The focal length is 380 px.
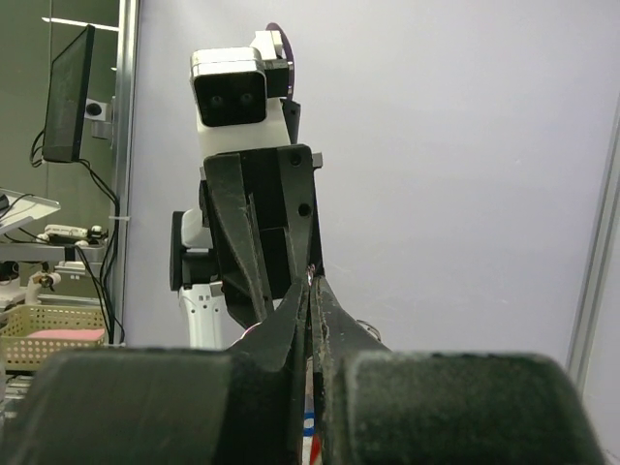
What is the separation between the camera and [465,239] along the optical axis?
818mm

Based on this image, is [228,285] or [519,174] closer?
[228,285]

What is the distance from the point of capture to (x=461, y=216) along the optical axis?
0.811 m

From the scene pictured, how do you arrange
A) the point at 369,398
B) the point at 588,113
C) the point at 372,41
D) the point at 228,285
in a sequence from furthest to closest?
the point at 588,113, the point at 372,41, the point at 228,285, the point at 369,398

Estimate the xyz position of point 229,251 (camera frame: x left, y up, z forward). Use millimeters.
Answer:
(53, -9, 237)

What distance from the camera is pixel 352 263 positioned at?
31.73 inches

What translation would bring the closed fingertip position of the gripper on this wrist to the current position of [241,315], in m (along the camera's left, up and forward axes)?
(0.044, -0.030, 0.086)

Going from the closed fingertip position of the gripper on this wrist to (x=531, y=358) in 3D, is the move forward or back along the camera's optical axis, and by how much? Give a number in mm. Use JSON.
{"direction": "back", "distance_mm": 116}

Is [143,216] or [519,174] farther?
[519,174]

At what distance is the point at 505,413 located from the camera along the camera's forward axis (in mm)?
31

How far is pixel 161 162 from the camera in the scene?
749 millimetres

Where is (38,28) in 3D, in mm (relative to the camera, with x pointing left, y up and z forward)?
(1645, 1246, 2243)

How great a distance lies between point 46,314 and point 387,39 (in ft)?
3.787

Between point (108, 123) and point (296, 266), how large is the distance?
67.3cm

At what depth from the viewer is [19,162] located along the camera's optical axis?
7.476 ft

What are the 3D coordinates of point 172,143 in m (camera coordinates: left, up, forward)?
(0.277, 0.184, 0.746)

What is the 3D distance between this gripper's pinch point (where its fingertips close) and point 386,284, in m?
0.690

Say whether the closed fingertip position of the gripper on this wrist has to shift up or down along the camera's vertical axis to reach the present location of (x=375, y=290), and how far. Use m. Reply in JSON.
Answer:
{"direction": "down", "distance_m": 0.096}

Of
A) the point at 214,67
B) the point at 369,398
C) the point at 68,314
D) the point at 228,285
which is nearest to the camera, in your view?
the point at 369,398

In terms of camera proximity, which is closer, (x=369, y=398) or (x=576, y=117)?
(x=369, y=398)

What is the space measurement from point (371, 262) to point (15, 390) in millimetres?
771

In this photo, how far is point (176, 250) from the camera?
0.578 meters

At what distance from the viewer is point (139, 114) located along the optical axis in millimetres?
734

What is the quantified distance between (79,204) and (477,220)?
2.349 m

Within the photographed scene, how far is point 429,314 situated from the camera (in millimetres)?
832

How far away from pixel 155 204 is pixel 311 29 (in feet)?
1.529

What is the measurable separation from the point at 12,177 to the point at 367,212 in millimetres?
2473
